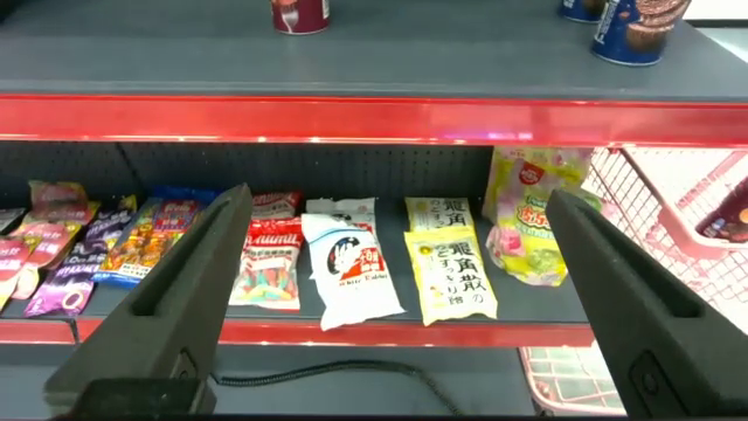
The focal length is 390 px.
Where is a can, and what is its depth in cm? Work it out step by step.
Location: (310, 22)
Edge pixels: (272, 17), (329, 17)
Apparent size = 329 − 272 = 57 px
Actual size ≈ 6.0 cm
Distance from the camera = focal length × actual size / apparent size = 390 × 6.0 / 57 = 41.1 cm
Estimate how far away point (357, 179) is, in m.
0.741
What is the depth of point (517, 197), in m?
0.606
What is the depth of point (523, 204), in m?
0.600
